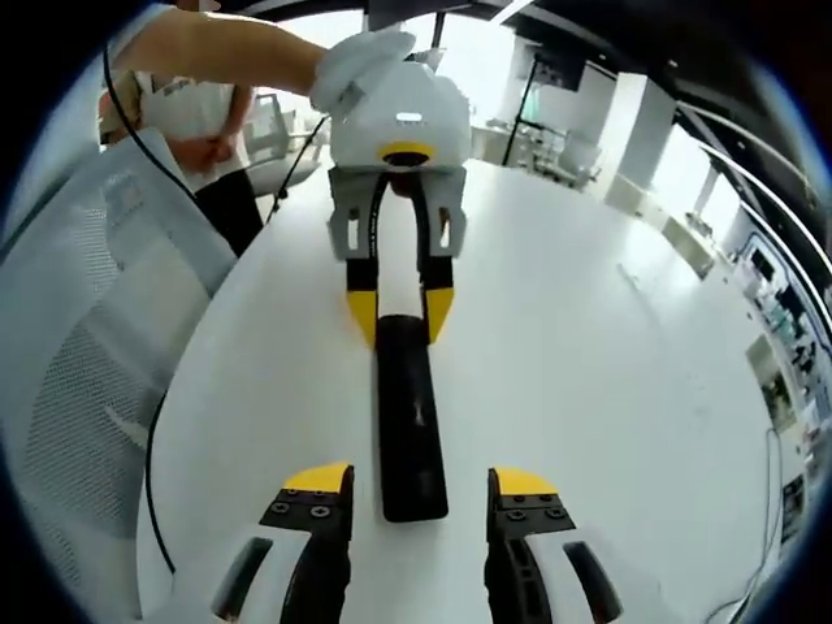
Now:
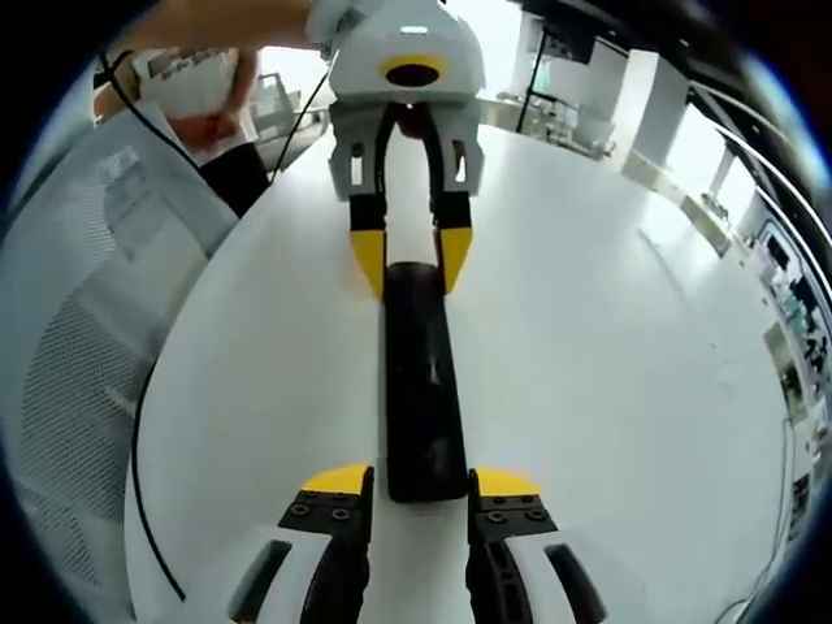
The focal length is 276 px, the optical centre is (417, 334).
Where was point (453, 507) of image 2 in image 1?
[436, 525]
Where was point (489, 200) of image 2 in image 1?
[474, 239]
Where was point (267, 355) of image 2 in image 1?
[271, 393]
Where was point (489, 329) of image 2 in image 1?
[468, 371]
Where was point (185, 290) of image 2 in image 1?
[188, 324]
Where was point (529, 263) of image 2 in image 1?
[508, 305]
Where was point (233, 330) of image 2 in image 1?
[238, 368]
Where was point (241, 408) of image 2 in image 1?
[249, 440]
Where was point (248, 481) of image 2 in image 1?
[258, 504]
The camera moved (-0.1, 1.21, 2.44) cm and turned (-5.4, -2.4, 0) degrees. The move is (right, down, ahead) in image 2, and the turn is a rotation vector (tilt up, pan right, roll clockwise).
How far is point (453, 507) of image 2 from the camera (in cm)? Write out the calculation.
Match in image 1: (436, 525)
Lens distortion: too large to triangulate
Depth ≈ 11.9 cm
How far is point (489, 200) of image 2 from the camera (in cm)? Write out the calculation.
Match in image 1: (474, 239)
Lens distortion: too large to triangulate
Depth ≈ 29.1 cm
